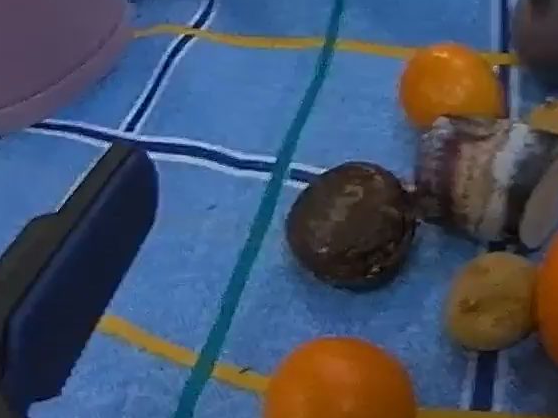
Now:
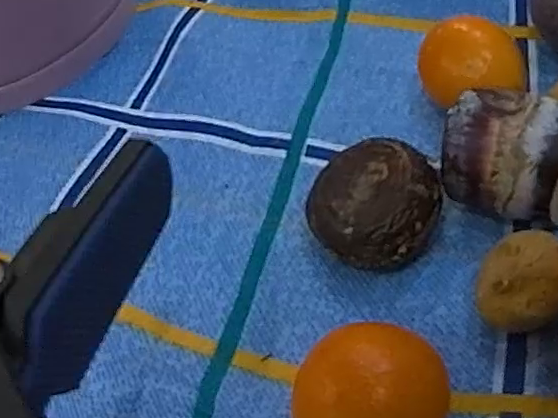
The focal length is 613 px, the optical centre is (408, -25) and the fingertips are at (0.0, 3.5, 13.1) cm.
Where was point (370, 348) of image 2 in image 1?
[339, 362]
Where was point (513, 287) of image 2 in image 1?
[480, 307]
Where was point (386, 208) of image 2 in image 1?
[360, 229]
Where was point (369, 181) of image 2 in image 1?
[345, 203]
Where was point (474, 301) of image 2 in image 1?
[445, 320]
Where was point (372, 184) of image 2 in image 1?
[348, 205]
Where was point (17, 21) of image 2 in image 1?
[17, 45]
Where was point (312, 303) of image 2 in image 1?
[290, 319]
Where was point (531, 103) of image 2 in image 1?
[501, 129]
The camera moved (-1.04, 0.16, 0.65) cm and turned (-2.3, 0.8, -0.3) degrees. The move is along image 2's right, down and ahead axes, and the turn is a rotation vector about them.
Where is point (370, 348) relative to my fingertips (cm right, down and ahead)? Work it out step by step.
In image 1: (339, 362)
Lens distortion: too large to triangulate
Depth by eye: about 11.8 cm
Right of the camera: about -0.8 cm
Down from the camera: about 8.3 cm
From the fingertips = (right, down, depth) - fingertips = (-0.8, 8.3, 11.8) - (0.0, 3.5, 13.1) = (-0.8, 4.8, -1.3) cm
Between the fingers? no
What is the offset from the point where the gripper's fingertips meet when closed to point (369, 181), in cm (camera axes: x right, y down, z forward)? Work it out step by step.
In image 1: (345, 203)
Lens distortion: large, but it has little effect on this depth
With the camera's turn undone = (345, 203) rotated by (2.3, -0.8, 0.3) degrees = (336, 175)
Disparity in x = 336 - 369 = -33 px
Pixels from centre = 336 - 408 = -72 px
Depth = (focal length * move right - pixels from centre * move ahead) / disparity = (613 * (-1.04) - (-72) * 0.65) / (-33) = (-637.52 - (-46.8)) / (-33) = -590.72 / (-33) = 17.9 cm
Right of the camera: about -1.2 cm
Down from the camera: about 6.3 cm
From the fingertips = (right, down, depth) - fingertips = (-1.2, 6.3, 17.9) - (0.0, 3.5, 13.1) = (-1.2, 2.8, 4.8) cm
Between the fingers? no
